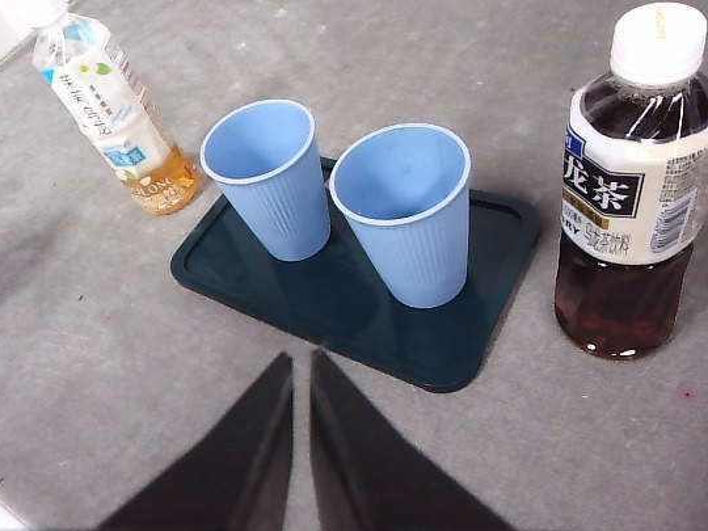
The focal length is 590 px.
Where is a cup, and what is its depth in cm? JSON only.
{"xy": [400, 181], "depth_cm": 39.9}
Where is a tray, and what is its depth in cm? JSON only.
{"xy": [328, 299], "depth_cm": 43.6}
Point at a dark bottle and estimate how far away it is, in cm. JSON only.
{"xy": [636, 135], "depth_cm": 23.4}
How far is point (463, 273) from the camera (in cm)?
39.9
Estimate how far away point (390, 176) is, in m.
0.396
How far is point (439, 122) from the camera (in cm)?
52.5
